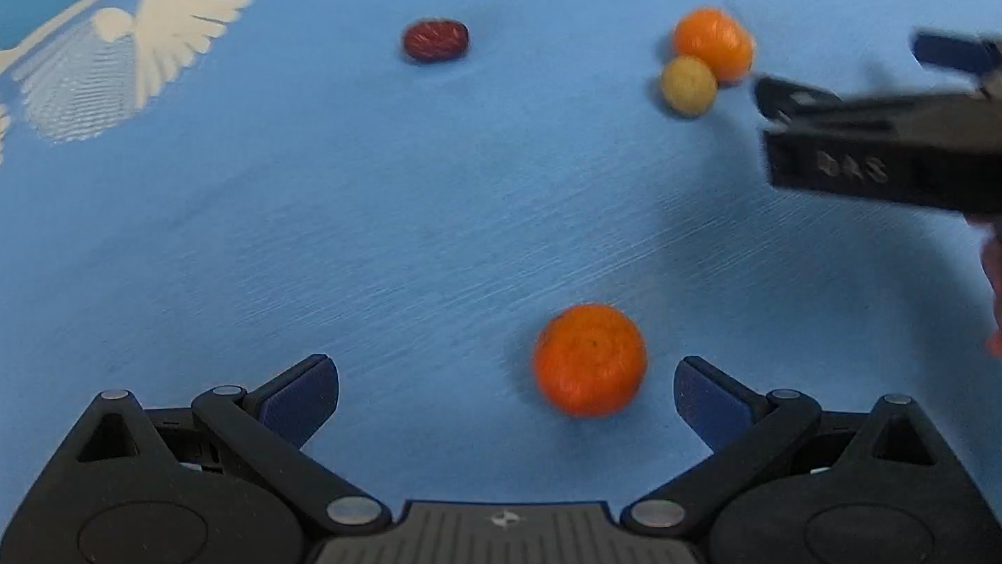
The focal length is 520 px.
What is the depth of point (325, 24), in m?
0.274
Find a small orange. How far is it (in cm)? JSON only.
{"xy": [592, 355], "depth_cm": 15.4}
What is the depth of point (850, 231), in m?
0.186
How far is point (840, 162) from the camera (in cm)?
13.1
